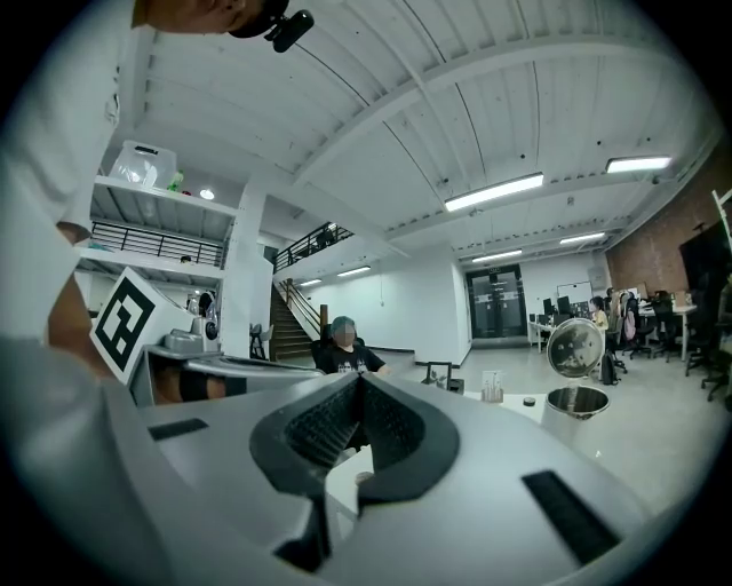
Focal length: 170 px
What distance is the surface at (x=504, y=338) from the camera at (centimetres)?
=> That's 428.5 cm.
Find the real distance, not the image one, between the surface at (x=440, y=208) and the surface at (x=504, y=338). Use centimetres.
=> Best guess: 443.6 cm.
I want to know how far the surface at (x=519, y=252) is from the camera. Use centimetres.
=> It's 302.0 cm away.
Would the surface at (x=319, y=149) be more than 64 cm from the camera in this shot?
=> Yes.
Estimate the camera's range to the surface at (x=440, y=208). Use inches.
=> Estimated at 101.2 in.
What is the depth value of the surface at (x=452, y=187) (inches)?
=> 80.0 in from the camera.
